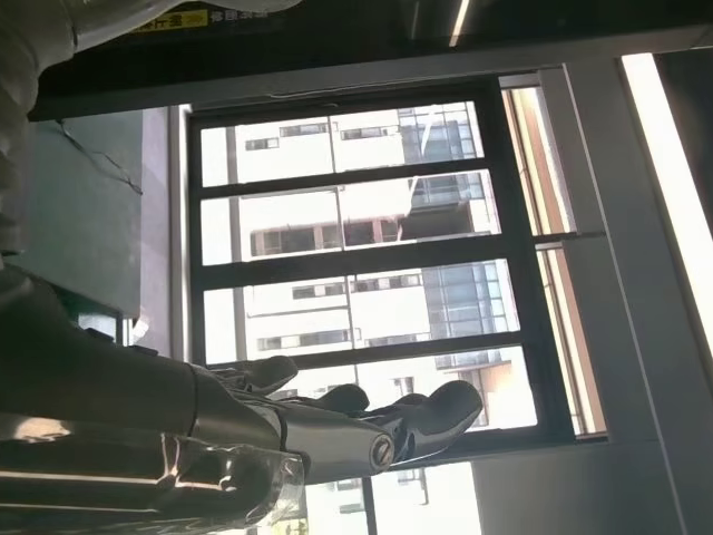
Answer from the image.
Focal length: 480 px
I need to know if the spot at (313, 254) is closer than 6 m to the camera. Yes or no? yes
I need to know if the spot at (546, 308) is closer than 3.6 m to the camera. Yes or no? yes
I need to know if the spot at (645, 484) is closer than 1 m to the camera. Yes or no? no
